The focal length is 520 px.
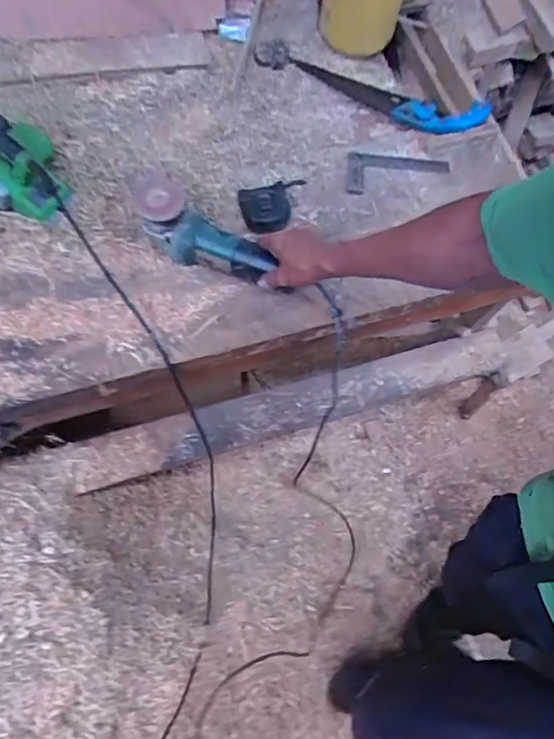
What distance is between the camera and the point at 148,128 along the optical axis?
3.285 feet

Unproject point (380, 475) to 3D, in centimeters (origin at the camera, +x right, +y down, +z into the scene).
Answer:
(29.2, 30.0, 147.9)

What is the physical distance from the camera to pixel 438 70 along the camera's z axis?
4.013ft

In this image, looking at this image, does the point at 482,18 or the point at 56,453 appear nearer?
the point at 56,453

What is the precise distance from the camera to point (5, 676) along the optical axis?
0.88 m

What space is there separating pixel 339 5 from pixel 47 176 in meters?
0.74

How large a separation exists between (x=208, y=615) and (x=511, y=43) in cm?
153.3

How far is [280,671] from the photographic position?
124.7 cm

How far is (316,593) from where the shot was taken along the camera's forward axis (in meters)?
1.36

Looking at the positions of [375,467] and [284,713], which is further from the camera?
[375,467]

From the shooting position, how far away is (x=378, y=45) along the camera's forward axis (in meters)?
1.16

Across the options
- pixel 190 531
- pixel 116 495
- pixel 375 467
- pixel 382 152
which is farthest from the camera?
pixel 375 467

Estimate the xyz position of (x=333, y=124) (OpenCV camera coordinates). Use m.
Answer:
(0.113, -0.492, 1.050)

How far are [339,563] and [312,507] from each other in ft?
0.54

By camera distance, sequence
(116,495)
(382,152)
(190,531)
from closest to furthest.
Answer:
(382,152) < (116,495) < (190,531)

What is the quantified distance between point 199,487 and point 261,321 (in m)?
0.72

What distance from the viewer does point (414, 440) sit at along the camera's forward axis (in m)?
1.50

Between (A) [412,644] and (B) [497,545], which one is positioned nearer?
(B) [497,545]

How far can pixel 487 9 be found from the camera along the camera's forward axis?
1.22 m

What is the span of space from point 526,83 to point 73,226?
1.36 m

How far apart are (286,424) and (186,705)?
2.140 feet

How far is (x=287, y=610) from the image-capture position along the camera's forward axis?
1325 millimetres

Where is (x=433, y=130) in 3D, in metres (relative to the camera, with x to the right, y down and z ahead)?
(0.308, -0.472, 1.030)
